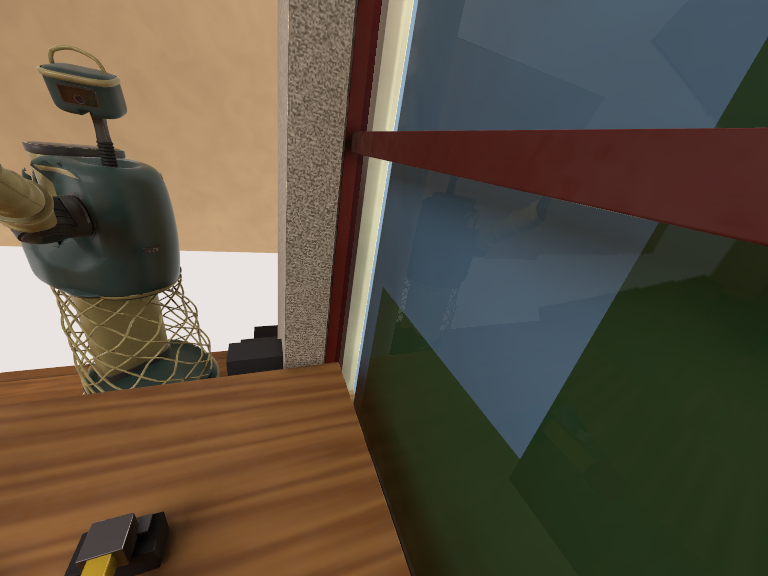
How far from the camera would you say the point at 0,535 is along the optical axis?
441mm

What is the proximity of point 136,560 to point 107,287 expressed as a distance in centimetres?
99.4

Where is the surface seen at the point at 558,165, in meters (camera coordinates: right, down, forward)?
(0.139, -0.098, 0.222)

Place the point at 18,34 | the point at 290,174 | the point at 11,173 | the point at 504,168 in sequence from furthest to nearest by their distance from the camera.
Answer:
the point at 18,34 > the point at 11,173 > the point at 290,174 > the point at 504,168

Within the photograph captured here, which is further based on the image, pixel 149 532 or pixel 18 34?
pixel 18 34

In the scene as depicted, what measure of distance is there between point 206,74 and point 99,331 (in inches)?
107.92

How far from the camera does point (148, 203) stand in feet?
3.325

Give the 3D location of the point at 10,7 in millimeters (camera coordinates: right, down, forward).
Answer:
(-2875, -2159, 2147)

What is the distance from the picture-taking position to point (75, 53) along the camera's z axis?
236.1 centimetres

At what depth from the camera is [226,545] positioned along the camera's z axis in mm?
474

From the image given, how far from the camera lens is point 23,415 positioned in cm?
60.9

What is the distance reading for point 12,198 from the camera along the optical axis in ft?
2.220

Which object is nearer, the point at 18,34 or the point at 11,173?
the point at 11,173

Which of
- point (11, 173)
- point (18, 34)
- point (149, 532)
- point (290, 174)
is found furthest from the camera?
point (18, 34)

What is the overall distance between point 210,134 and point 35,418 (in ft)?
10.403

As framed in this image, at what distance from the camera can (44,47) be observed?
228.9cm

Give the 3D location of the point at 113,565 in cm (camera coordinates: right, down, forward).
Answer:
(-36.7, 37.7, 37.8)

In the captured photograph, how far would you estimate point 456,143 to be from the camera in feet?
1.108

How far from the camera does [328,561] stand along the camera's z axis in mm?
477

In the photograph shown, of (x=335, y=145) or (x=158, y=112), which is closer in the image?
(x=335, y=145)

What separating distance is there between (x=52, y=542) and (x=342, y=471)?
46.8 centimetres

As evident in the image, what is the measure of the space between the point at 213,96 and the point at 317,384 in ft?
10.903

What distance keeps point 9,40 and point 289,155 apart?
3.614m
